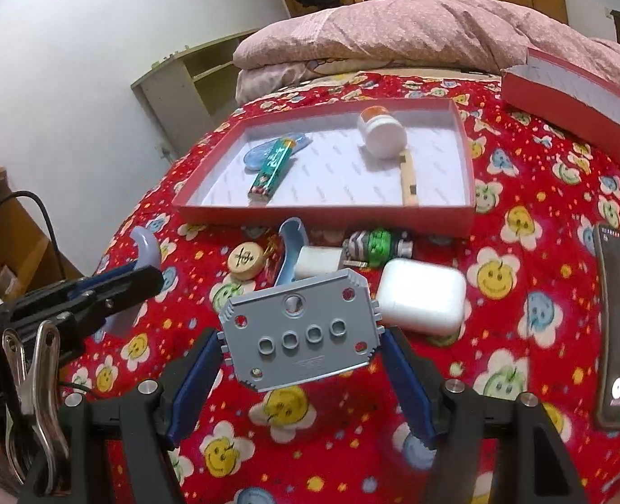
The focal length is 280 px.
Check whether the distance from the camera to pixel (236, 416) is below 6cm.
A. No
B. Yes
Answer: A.
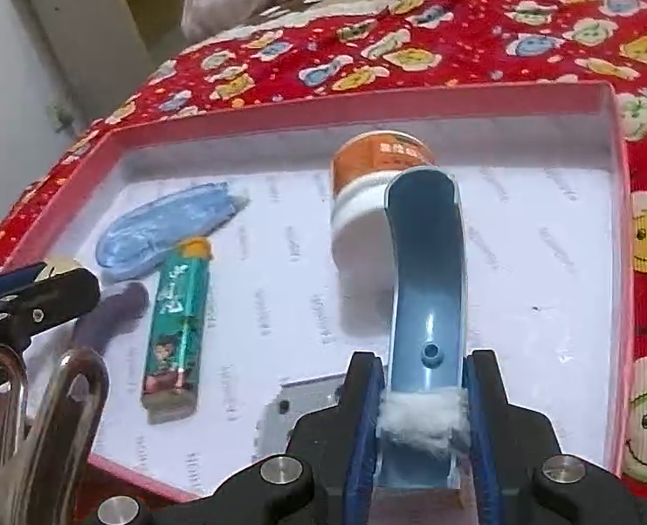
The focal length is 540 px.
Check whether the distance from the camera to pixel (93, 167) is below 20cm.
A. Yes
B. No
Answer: B.
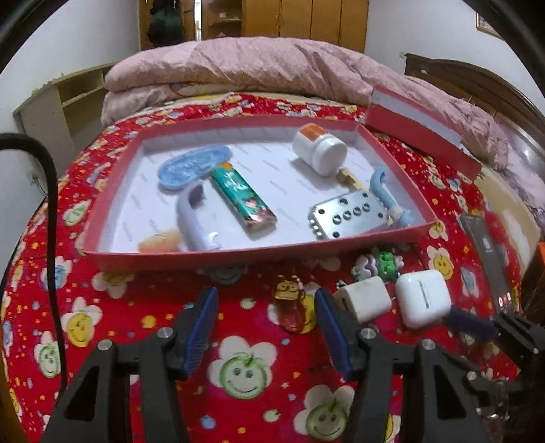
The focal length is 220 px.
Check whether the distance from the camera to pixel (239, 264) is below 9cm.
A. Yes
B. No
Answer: B.
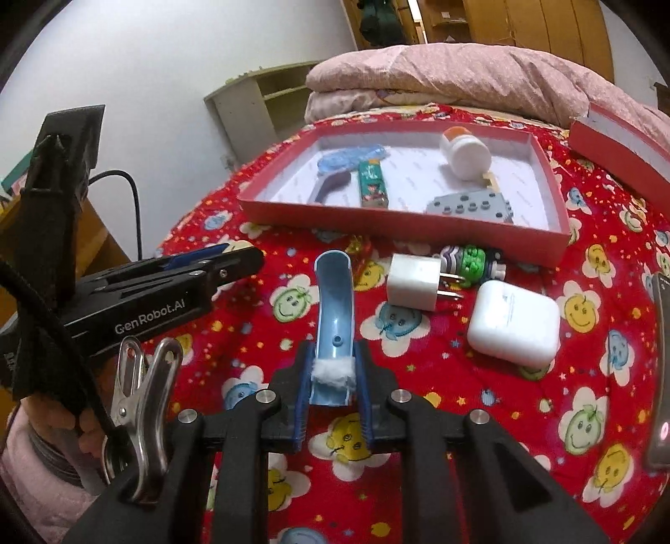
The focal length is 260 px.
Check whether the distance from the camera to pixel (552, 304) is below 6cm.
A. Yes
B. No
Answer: B.
